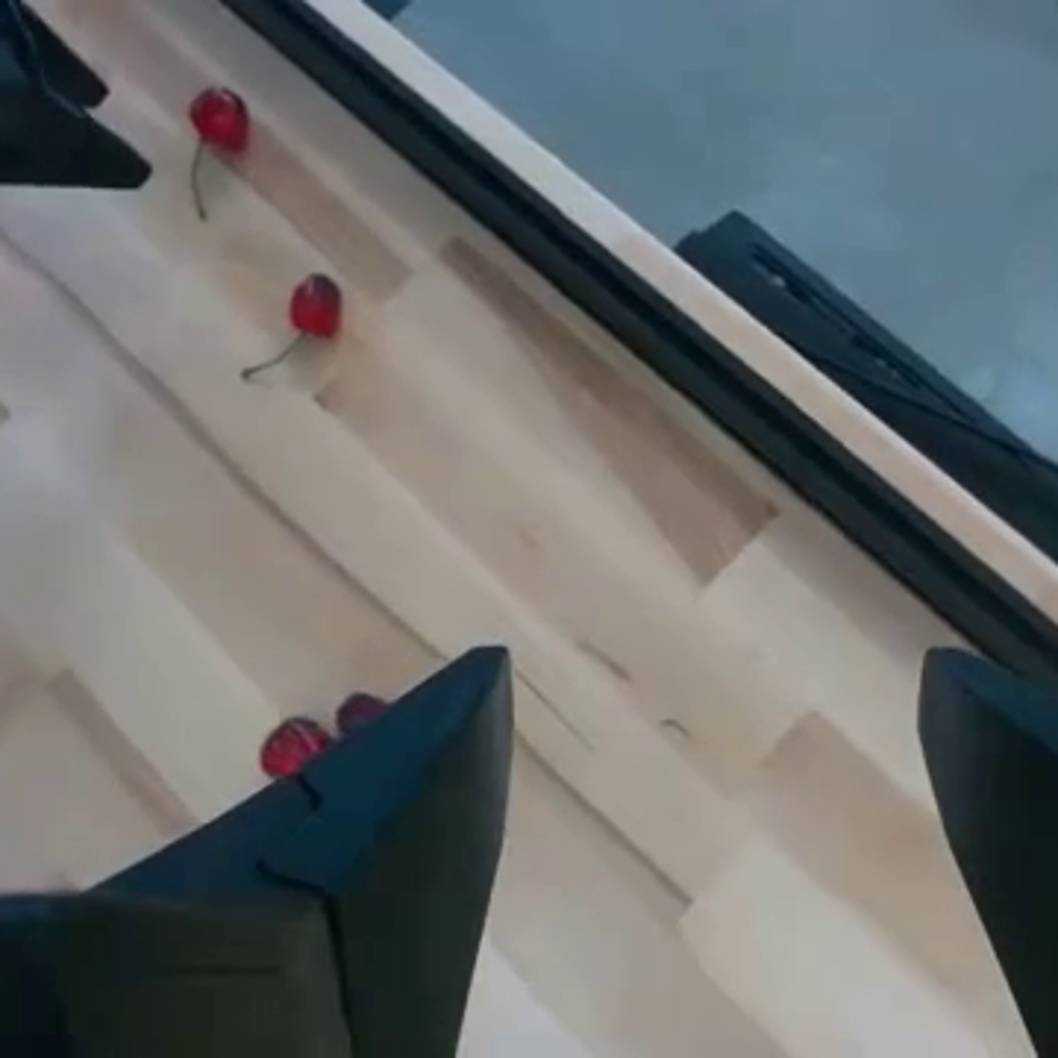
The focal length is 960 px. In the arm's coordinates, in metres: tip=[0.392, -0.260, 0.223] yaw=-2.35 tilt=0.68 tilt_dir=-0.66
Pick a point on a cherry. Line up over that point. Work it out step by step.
Cherry: at (318, 295)
Where the gripper would land: (742, 781)
Error right in the picture ~ -0.158 m
Error up in the picture ~ 0.178 m
Picture right, in the arm's axes = (cos(yaw), sin(yaw)) = (cos(-2.35), sin(-2.35)) = (-0.703, -0.711)
Picture up, in the arm's axes = (-sin(yaw), cos(yaw)) = (0.711, -0.703)
Move = error right * picture right + error up * picture up = -0.158 * (-0.703, -0.711) + 0.178 * (0.711, -0.703) = (0.238, -0.013) m
Goal = tip + move = (0.392, -0.260) + (0.238, -0.013) = (0.630, -0.273) m
Length of the move = sqrt(0.238**2 + (-0.013)**2) = 0.238 m
Already lined up (within 0.02 m)? 0.238 >= 0.02, so no
